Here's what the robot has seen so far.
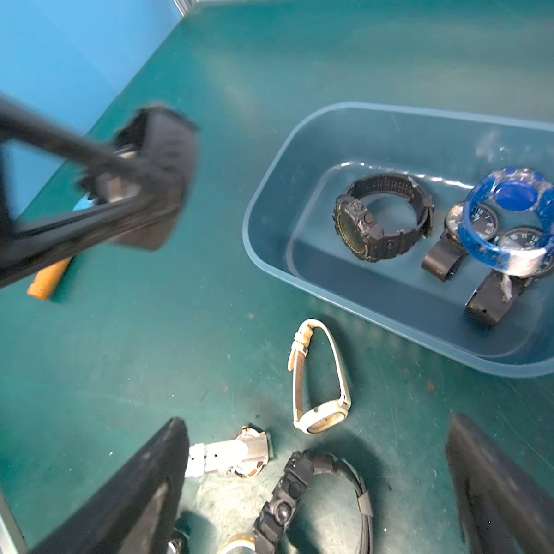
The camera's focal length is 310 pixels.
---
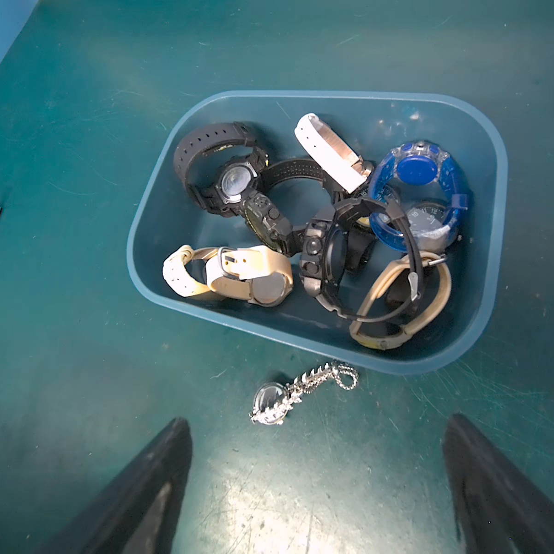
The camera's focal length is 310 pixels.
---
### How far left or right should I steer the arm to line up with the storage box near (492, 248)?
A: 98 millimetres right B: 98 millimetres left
A

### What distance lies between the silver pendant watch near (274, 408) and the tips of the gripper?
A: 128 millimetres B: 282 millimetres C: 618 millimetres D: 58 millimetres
A

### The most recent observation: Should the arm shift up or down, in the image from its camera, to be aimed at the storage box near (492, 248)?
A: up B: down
A

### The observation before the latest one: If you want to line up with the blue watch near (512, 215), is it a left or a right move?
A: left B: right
B

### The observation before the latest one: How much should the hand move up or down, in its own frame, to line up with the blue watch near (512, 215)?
8 millimetres up.

